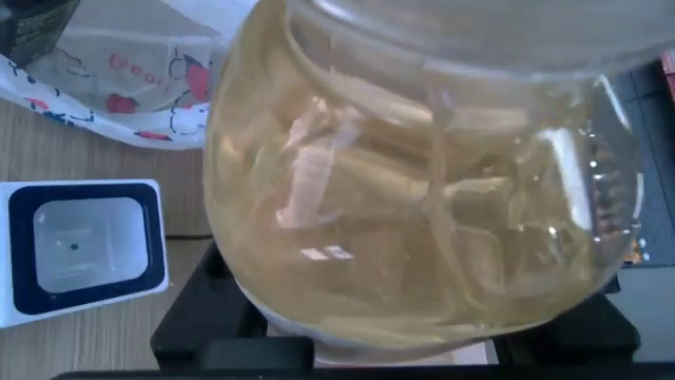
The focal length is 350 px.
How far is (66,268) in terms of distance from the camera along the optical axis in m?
0.245

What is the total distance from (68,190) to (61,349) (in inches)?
5.40

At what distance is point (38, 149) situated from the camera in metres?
0.289

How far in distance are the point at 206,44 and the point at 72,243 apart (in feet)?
0.854

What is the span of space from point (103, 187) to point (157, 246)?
0.199 feet

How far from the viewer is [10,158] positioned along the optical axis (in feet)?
0.901

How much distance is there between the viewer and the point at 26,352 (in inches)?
10.14

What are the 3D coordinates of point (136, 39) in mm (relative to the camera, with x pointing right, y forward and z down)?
(-209, 354, -154)

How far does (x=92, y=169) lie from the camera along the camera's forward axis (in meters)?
0.317

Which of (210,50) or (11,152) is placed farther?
(210,50)

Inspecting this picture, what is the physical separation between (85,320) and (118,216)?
97 millimetres

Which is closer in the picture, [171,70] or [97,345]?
[97,345]

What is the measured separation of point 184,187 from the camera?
0.376 metres

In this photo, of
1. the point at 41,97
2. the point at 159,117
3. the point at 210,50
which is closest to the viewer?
the point at 41,97

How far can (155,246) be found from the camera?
27.6 centimetres

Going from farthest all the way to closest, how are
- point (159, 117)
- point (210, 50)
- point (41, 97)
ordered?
1. point (210, 50)
2. point (159, 117)
3. point (41, 97)

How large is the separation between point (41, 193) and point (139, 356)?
174 mm

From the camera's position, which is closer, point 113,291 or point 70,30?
point 113,291

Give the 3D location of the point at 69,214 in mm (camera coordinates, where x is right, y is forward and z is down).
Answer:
(-196, 247, 21)

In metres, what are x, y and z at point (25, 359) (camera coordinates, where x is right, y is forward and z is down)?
(-0.238, 0.258, 0.132)

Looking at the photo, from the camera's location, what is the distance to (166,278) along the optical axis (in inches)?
10.70

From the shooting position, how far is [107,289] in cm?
24.7

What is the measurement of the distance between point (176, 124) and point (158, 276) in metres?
0.140
